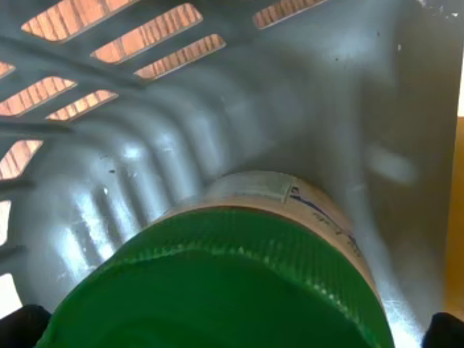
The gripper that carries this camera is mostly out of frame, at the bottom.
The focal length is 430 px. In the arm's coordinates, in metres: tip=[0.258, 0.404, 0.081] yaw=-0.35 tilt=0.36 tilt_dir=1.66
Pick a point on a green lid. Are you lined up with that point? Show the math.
Green lid: pixel (224, 323)
Going straight down, the gripper lands at: (234, 331)
Error right in the picture ≈ 0.003 m
Error up in the picture ≈ 0.016 m
Picture right, in the arm's axes = (cos(yaw), sin(yaw)) = (cos(-0.35), sin(-0.35)) = (0.939, -0.343)
Picture up, in the arm's axes = (-sin(yaw), cos(yaw)) = (0.343, 0.939)
Move = error right · picture right + error up · picture up = 0.003 · (0.939, -0.343) + 0.016 · (0.343, 0.939) = (0.008, 0.014) m
Target = tip + move = (0.258, 0.404) + (0.008, 0.014) = (0.266, 0.418) m
Length of the move = √(0.008² + 0.014²) = 0.016 m
Lined up (within 0.02 m)? 0.016 < 0.02, so yes
